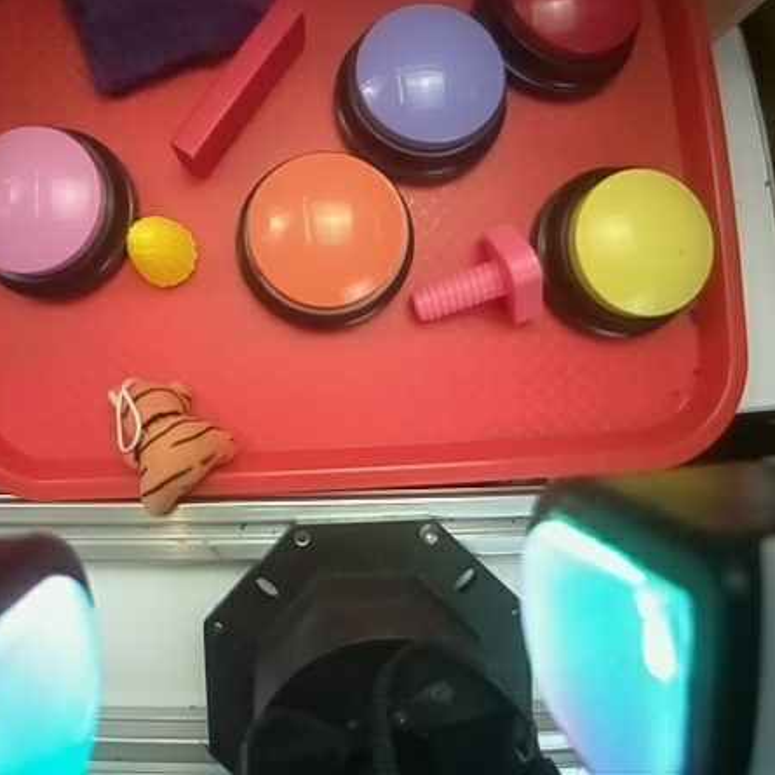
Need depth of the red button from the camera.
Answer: Roughly 0.263m.
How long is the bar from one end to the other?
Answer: I make the bar about 0.092m.
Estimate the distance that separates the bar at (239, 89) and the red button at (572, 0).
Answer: About 0.165m, straight-line.
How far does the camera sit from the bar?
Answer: Its depth is about 0.264m.
